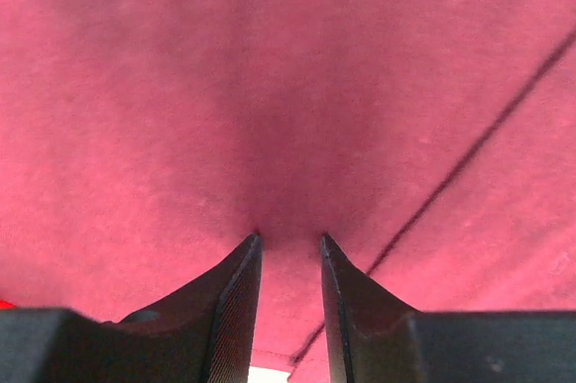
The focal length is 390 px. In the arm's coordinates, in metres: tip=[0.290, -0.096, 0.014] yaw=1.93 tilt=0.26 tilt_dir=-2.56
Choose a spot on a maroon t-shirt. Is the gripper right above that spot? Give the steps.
Maroon t-shirt: pixel (302, 90)
Going straight down, the gripper lands at: (288, 240)
Gap right in the picture ≈ 0.006 m
Gap up in the picture ≈ 0.062 m
Picture right, in the arm's axes = (cos(yaw), sin(yaw)) = (cos(1.93), sin(1.93)) = (-0.352, 0.936)
Picture up, in the arm's axes = (-sin(yaw), cos(yaw)) = (-0.936, -0.352)
Move = gap right * picture right + gap up * picture up = 0.006 * (-0.352, 0.936) + 0.062 * (-0.936, -0.352) = (-0.060, -0.016) m
New position = tip + move = (0.290, -0.096) + (-0.060, -0.016) = (0.230, -0.112) m
Length of the move = sqrt((-0.060)^2 + (-0.016)^2) = 0.062 m
Lined up (within 0.02 m)? 0.062 >= 0.02, so no
